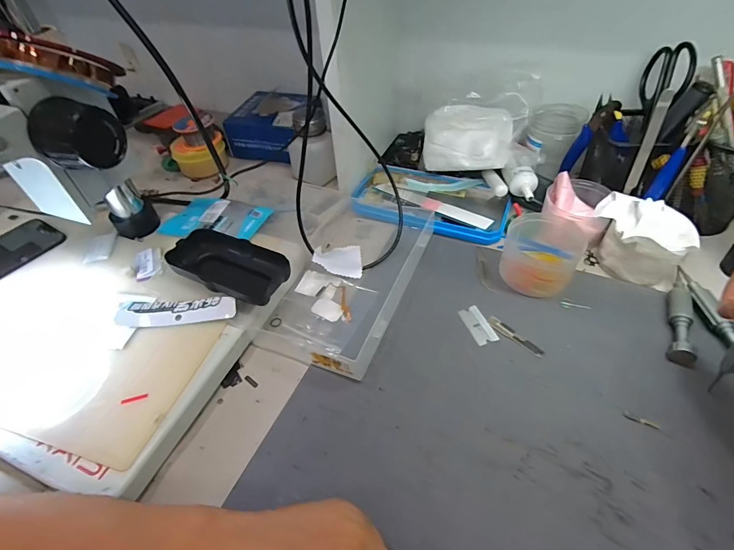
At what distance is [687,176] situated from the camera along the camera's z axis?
383mm

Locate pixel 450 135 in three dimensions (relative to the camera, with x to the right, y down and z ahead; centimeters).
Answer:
(9.7, -16.1, 43.9)

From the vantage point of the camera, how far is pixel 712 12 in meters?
0.497

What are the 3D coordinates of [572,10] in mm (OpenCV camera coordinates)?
(297, -382, 549)

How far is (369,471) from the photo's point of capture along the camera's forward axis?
25.5cm

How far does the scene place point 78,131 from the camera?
27.1 centimetres

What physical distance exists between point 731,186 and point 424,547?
1.480 feet

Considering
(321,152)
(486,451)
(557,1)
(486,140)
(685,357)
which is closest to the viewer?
(486,451)

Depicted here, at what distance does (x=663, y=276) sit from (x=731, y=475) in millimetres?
174

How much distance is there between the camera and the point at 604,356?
0.994 ft

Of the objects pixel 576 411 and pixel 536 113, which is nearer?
pixel 576 411

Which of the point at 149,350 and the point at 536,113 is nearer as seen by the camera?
the point at 149,350

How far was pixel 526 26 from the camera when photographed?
1.832ft

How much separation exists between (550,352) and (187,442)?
0.945 ft

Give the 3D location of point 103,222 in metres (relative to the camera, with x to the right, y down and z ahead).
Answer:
(-0.279, -0.056, 0.401)

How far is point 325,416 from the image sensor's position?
0.924 ft

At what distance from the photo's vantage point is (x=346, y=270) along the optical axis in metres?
0.371

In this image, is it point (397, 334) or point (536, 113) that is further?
point (536, 113)

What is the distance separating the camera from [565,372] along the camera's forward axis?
294 millimetres

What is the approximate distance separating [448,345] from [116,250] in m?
0.346

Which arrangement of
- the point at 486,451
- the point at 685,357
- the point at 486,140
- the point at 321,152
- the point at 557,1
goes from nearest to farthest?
the point at 486,451
the point at 685,357
the point at 486,140
the point at 321,152
the point at 557,1

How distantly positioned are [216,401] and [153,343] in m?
0.073

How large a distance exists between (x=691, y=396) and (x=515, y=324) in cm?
12.8
